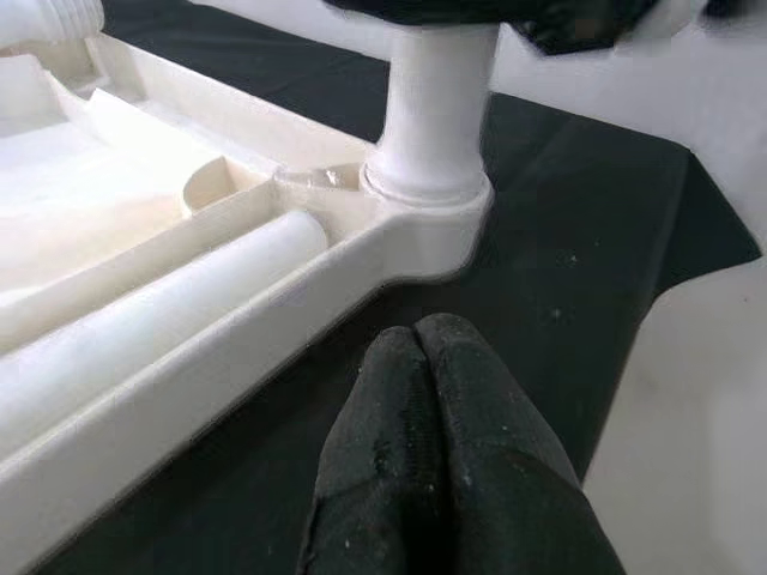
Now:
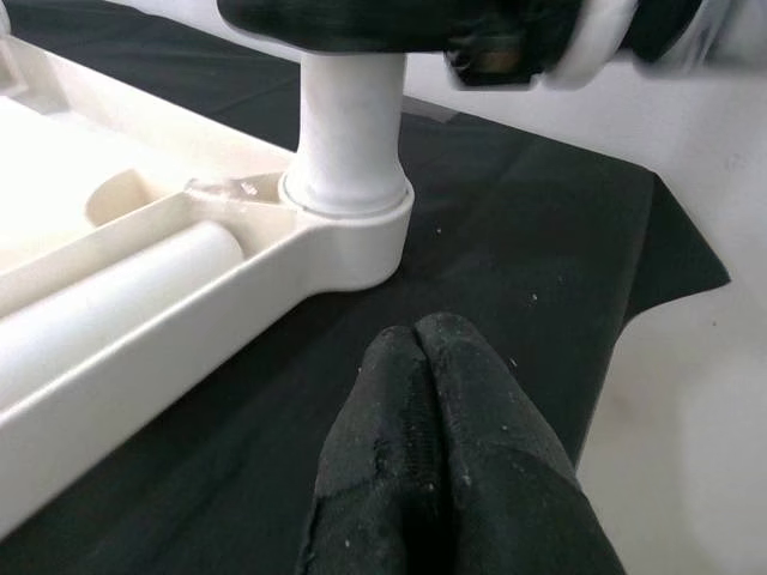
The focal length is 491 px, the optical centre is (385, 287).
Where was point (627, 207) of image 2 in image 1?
[658, 180]
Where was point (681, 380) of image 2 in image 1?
[712, 357]
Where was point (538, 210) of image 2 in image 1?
[570, 182]
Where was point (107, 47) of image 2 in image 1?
[161, 35]
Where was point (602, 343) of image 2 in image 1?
[628, 301]
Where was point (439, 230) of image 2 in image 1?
hidden
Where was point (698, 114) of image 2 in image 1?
[733, 88]
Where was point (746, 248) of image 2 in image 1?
out of view
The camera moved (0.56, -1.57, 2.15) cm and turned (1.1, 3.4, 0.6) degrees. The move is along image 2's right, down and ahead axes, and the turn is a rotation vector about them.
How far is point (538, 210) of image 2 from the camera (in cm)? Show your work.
Match in image 1: (570, 182)
Lens distortion: small
With the camera's turn undone = (570, 182) rotated by (-1.1, -3.4, -0.6) degrees = (536, 192)
Disparity in y = 192 - 210 = -18 px
Pixels from centre = 192 - 287 = -95 px
Depth = (focal length × move down - pixels from centre × move ahead) / disparity = (491 × (-1.57) - (-95) × 2.15) / (-18) = (-770.87 - (-204.25)) / (-18) = -566.62 / (-18) = 31.5 cm
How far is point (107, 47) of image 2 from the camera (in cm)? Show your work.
Match in image 1: (161, 35)
Lens distortion: small
With the camera's turn undone = (161, 35) rotated by (-1.1, -3.4, -0.6) degrees = (125, 42)
Disparity in x = 125 - 107 = 18 px
Pixels from centre = 125 - 385 = -260 px
Depth = (focal length × move right - pixels from centre × move ahead) / disparity = (491 × 0.56 - (-260) × 2.15) / 18 = (274.96 - (-559)) / 18 = 833.96 / 18 = 46.3 cm
